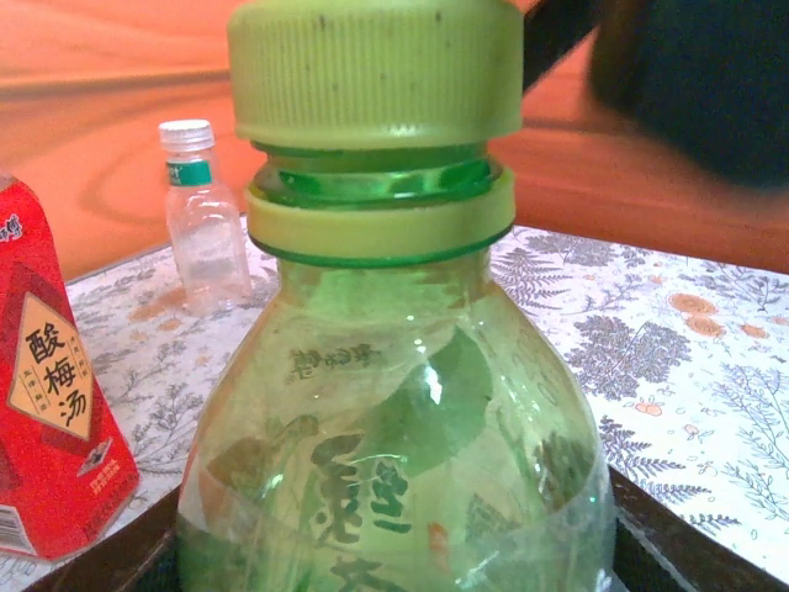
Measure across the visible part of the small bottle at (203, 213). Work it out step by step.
Actual size ≈ 5.6 cm
Edge pixels: (167, 221), (235, 207)
Apparent size = √((235 - 167)² + (221 - 207)²) = 69 px
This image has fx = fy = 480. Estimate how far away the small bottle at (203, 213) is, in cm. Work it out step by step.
Depth = focal length · actual size / apparent size = 480 · 5.6 / 69 = 39.0 cm
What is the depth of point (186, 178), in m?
0.386
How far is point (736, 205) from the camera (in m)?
0.544
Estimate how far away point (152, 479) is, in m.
0.272
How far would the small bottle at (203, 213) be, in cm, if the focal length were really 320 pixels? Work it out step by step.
Depth = focal length · actual size / apparent size = 320 · 5.6 / 69 = 26.0 cm
